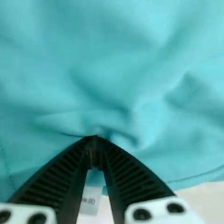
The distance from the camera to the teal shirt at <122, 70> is 0.12 m.
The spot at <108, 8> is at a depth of 0.10 m.
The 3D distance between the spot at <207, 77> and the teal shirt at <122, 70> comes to 0.05 m.
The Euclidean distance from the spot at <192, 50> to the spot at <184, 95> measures 0.03 m.
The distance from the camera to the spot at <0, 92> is 0.12 m.
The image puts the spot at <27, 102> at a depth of 0.12 m.
